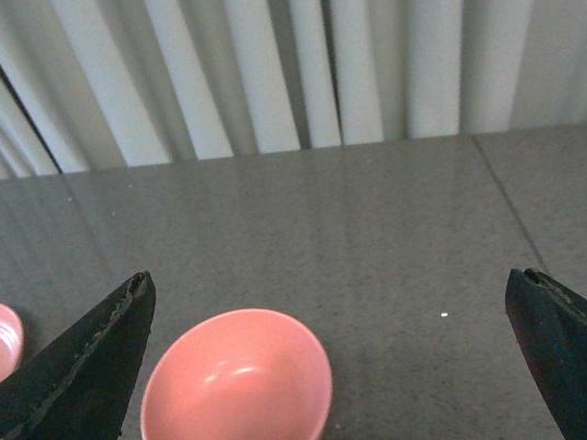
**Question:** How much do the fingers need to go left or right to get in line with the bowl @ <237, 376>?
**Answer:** left by 0.046 m

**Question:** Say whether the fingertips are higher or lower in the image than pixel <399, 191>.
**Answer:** lower

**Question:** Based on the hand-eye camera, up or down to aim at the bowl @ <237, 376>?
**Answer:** down

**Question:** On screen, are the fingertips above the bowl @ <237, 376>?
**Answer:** yes

